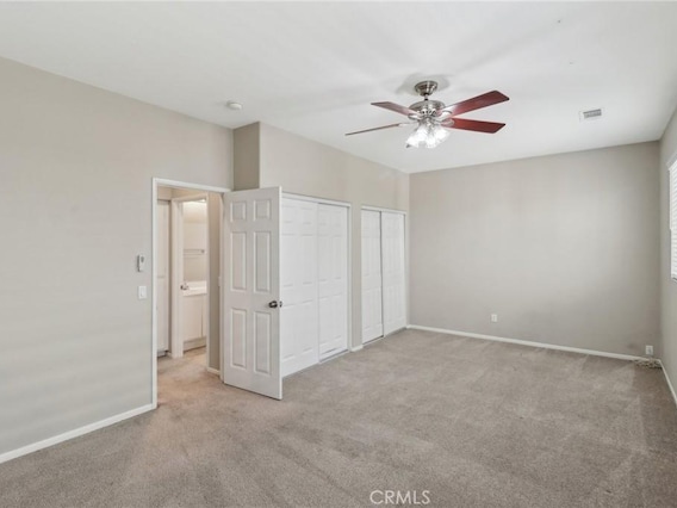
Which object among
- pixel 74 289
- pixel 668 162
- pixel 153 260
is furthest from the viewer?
pixel 668 162

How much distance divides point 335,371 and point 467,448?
1.90 meters

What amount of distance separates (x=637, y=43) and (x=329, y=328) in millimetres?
3925

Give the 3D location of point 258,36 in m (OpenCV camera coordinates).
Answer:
(-0.51, -1.37, 2.31)

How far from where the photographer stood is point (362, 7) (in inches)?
81.1

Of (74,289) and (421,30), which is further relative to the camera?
(74,289)

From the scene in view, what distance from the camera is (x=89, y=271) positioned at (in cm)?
289

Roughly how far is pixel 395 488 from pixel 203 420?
67.1 inches

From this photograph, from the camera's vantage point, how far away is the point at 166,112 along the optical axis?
341 cm

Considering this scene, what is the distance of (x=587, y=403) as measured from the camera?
11.7 feet

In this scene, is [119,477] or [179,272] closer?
[119,477]

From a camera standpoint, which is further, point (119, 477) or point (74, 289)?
point (74, 289)

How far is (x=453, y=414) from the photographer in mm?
3314

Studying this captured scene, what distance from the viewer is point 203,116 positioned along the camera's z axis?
365 cm

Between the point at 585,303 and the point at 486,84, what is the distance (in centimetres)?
368

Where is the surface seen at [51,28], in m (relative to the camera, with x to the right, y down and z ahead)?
(-1.74, -1.37, 2.17)

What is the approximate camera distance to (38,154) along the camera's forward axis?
2.62 meters

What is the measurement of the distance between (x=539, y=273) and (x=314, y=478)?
454 cm

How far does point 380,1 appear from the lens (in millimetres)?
2015

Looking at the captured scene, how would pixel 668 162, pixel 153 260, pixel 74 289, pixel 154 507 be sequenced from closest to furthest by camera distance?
pixel 154 507, pixel 74 289, pixel 153 260, pixel 668 162

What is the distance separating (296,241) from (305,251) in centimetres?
20

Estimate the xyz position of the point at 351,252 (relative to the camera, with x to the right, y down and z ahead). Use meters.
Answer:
(0.17, -0.03, 5.22)

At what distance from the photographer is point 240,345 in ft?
12.6
